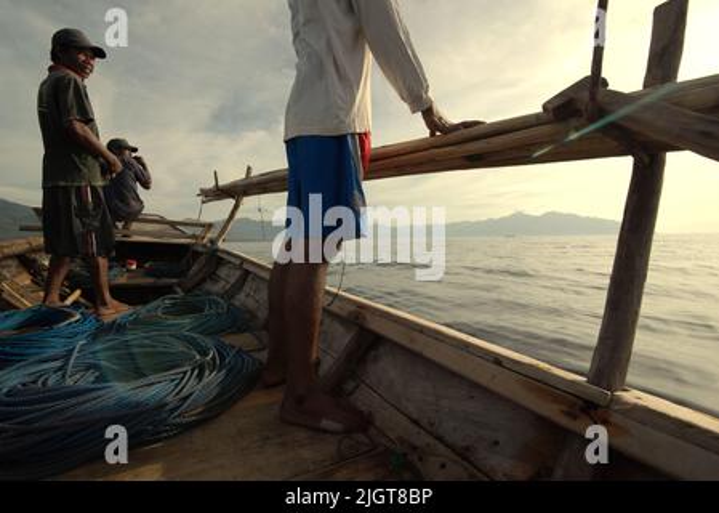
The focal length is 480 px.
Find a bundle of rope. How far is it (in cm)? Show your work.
Pixel: (184, 316)
Edges: (108, 326), (247, 315)
Size in the image = sqrt((247 - 108)^2 + (326 - 315)^2) = 139 px
Real size: about 75.6 cm
Distance from the camera = focal length * real size / size in the image = 480 * 75.6 / 139 = 261.1 cm
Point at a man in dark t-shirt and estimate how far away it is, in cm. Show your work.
Pixel: (76, 170)
Edges: (66, 29), (98, 315)
Size in the image = sqrt((98 - 66)^2 + (315 - 29)^2) = 288 px
Real size: about 152.7 cm
Distance from the camera = focal length * real size / size in the image = 480 * 152.7 / 288 = 254.5 cm
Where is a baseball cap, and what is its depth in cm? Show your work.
Pixel: (77, 42)
Edges: (53, 34), (106, 53)
Size in the image = sqrt((106 - 53)^2 + (53 - 34)^2) = 56 px
Real size: about 29.4 cm
Distance from the camera = focal length * real size / size in the image = 480 * 29.4 / 56 = 252.0 cm
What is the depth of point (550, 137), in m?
1.22
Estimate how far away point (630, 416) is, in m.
1.09
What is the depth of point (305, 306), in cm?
150.3
